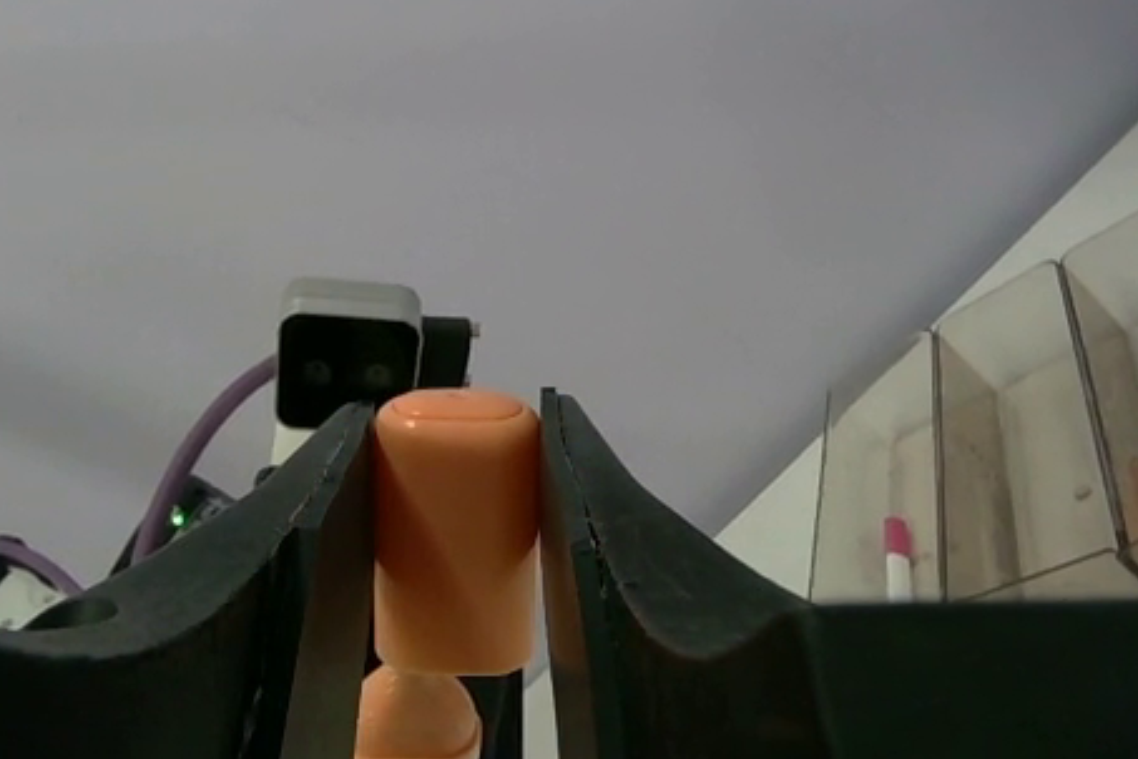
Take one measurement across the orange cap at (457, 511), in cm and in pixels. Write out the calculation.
Real size: about 4.0 cm
Edge pixels: (457, 390), (457, 674)
Apparent size = 674 - 390 = 284 px
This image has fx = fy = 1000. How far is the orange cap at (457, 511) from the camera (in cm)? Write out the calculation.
Depth = focal length * real size / apparent size = 1000 * 4.0 / 284 = 14.1 cm
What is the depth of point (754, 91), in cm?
69.4
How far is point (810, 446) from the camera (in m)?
0.73
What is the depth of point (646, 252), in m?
0.71
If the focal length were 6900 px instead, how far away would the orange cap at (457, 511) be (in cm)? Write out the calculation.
Depth = focal length * real size / apparent size = 6900 * 4.0 / 284 = 97.2 cm
